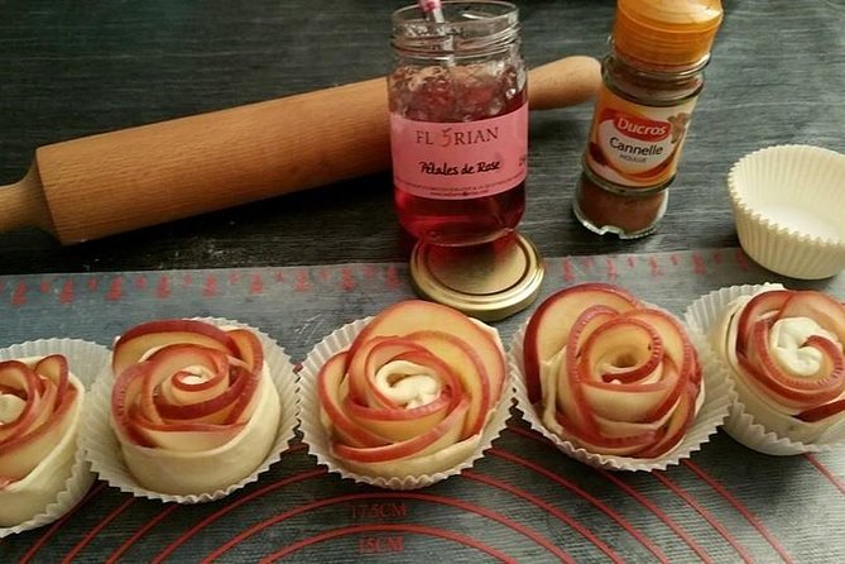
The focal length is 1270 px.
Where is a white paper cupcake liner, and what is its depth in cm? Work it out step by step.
Location: (637, 464)
Edge pixels: (518, 409), (725, 414)
Span in the image = √((725 - 518)² + (414 - 409)²) = 207 px
Physical span ≈ 8.3 cm
Depth = focal length · physical span / span in the image = 1270 · 8.3 / 207 = 50.9 cm
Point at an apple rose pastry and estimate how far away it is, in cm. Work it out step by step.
Location: (412, 391)
Edge pixels: (329, 447), (495, 333)
Span in the image = √((495 - 329)² + (447 - 333)²) = 201 px
Physical span ≈ 7.7 cm
Depth = focal length · physical span / span in the image = 1270 · 7.7 / 201 = 48.7 cm
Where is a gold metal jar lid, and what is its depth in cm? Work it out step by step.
Location: (479, 276)
Edge pixels: (411, 273), (542, 278)
Span in the image = √((542 - 411)² + (278 - 273)²) = 131 px
Physical span ≈ 6.1 cm
Depth = focal length · physical span / span in the image = 1270 · 6.1 / 131 = 59.1 cm
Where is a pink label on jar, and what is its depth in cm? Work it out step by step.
Location: (460, 156)
Edge pixels: (393, 161), (527, 151)
Span in the image = √((527 - 393)² + (161 - 151)²) = 134 px
Physical span ≈ 5.8 cm
Depth = focal length · physical span / span in the image = 1270 · 5.8 / 134 = 55.0 cm
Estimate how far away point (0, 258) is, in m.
0.61
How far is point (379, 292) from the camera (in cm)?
59.5
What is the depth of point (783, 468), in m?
0.52
